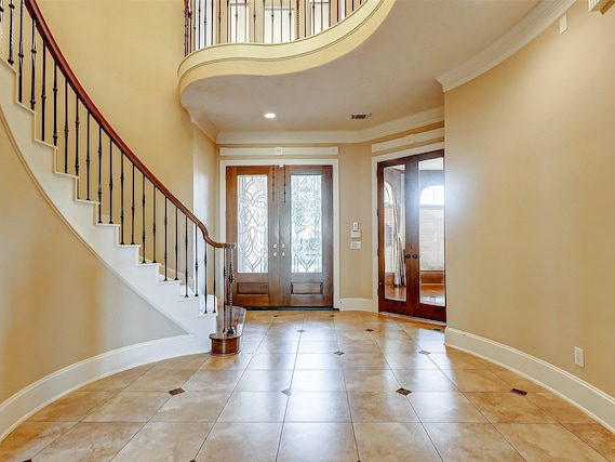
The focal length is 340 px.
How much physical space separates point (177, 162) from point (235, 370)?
2.86 meters

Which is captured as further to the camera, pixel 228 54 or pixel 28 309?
pixel 228 54

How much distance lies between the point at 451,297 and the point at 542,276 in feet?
3.77

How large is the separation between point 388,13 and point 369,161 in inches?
112

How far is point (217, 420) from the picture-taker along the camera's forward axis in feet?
7.32

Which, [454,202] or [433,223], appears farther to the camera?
[433,223]

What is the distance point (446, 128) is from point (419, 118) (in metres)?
1.05

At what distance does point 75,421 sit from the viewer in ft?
7.41

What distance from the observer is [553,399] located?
7.85 feet

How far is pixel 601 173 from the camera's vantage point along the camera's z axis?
6.86 feet

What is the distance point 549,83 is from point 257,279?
14.9 feet

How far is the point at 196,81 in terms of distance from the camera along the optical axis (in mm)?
3872

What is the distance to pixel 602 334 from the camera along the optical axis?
6.88ft

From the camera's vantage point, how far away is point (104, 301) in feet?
9.70

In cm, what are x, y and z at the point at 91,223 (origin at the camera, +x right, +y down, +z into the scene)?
(-176, -6, 282)

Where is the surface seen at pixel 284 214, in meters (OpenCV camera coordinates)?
(-0.37, -0.27, 5.58)

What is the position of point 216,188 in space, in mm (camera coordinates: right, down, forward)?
(-1487, -696, 5605)

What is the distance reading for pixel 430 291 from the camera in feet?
15.2

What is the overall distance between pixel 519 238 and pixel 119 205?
422cm

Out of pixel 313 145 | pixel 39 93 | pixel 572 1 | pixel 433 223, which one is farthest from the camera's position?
pixel 313 145

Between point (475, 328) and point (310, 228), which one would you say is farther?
point (310, 228)

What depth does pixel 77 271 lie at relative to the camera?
2741 millimetres

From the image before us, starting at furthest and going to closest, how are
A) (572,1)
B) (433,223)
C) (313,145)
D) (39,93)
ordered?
(313,145)
(433,223)
(39,93)
(572,1)
